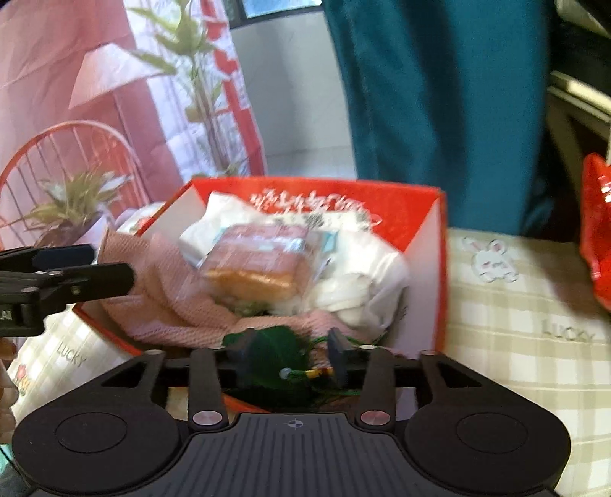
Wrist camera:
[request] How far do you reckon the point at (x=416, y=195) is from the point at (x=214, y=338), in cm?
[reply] 22.1
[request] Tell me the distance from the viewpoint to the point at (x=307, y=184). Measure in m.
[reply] 0.291
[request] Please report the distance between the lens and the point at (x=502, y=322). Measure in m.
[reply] 0.257
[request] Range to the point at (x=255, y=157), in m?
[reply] 1.012
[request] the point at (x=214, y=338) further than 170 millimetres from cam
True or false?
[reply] True
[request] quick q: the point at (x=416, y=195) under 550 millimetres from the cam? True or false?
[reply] True
